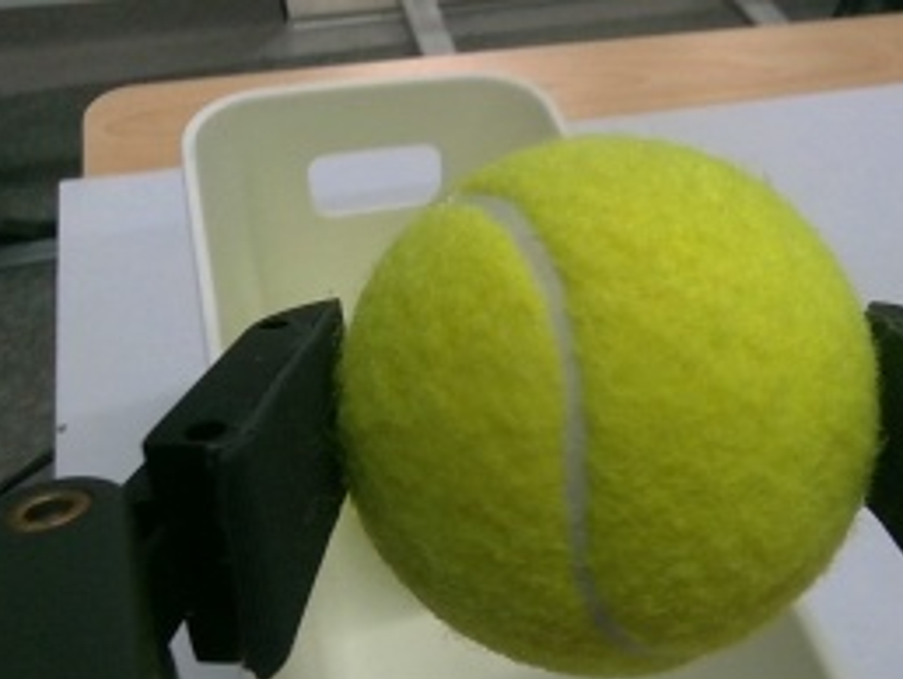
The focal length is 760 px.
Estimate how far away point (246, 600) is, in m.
0.08
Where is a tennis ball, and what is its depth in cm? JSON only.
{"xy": [607, 407], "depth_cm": 7.9}
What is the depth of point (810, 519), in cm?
8.7
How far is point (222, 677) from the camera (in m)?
0.21
